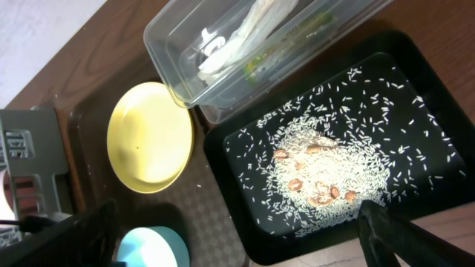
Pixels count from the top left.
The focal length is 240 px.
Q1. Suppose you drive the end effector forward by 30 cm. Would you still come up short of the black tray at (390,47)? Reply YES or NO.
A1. NO.

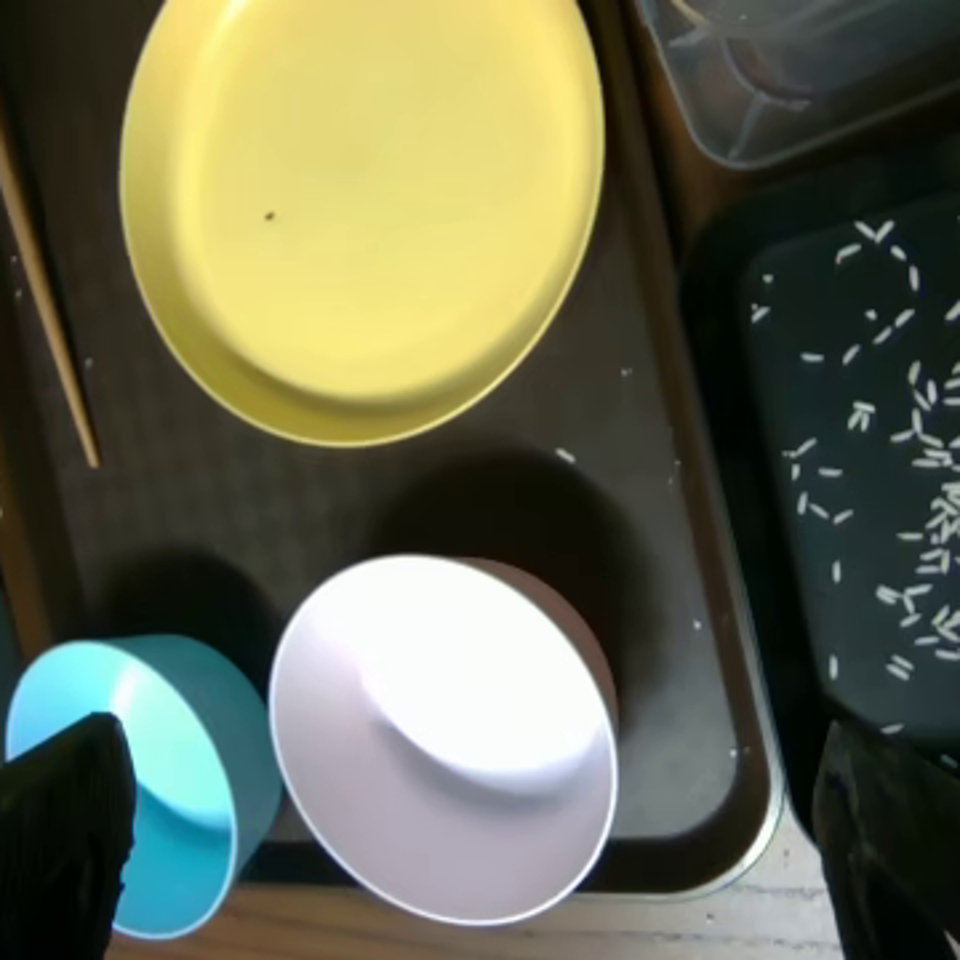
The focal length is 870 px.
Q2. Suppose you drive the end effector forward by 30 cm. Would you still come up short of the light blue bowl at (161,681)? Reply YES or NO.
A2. NO.

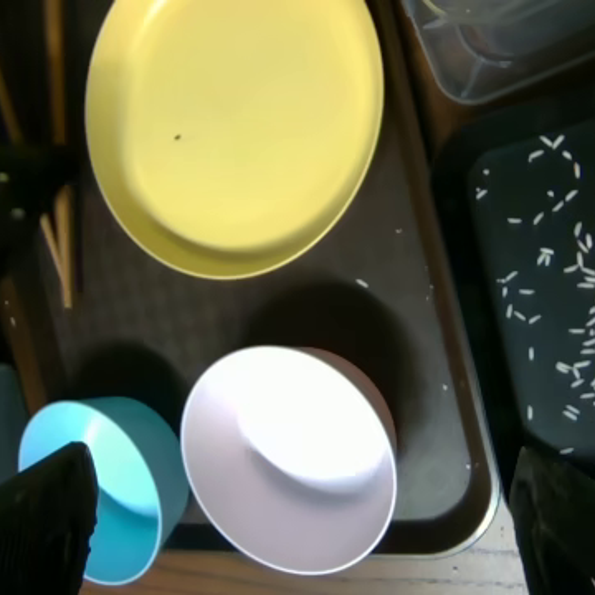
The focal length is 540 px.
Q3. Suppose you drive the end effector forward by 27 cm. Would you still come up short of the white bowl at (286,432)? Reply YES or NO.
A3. NO.

